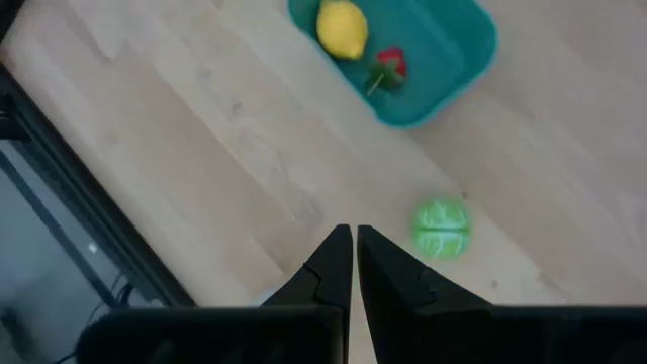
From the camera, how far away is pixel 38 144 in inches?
16.65

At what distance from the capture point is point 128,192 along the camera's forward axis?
1.312 ft

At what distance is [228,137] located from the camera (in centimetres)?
35.6

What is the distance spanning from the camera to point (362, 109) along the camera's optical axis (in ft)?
1.03

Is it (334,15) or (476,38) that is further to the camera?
(334,15)

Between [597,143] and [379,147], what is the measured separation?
17.6cm

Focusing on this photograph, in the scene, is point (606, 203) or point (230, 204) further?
point (230, 204)

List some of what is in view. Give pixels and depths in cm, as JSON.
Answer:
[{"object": "ball", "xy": [442, 228], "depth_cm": 26.1}]

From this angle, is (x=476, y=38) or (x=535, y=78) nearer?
(x=476, y=38)

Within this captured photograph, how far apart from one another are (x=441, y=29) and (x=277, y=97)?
0.17m

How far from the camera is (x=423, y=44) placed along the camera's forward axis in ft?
0.96

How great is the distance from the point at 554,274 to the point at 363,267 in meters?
0.26

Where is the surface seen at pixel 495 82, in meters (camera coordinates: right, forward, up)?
(0.146, 0.279, 0.089)

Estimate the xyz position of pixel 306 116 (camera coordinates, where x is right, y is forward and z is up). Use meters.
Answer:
(-0.019, 0.330, 0.069)

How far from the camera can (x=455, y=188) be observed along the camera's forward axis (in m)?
0.29

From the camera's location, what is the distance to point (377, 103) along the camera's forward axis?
1.009 feet

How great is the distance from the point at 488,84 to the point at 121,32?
0.41 m

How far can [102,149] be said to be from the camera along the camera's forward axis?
0.41 m
